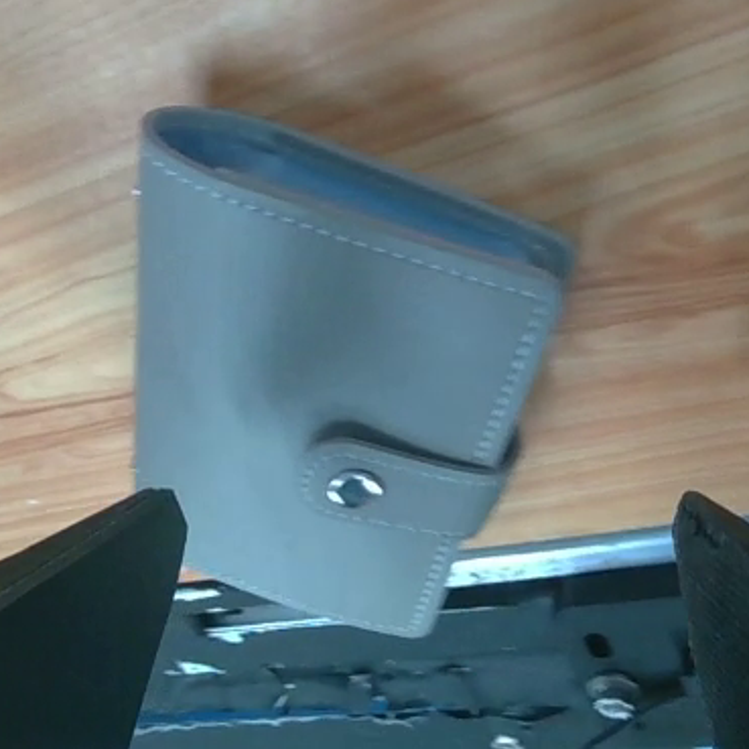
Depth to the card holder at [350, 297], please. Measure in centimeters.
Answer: 14.2
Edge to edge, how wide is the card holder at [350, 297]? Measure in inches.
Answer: 2.8
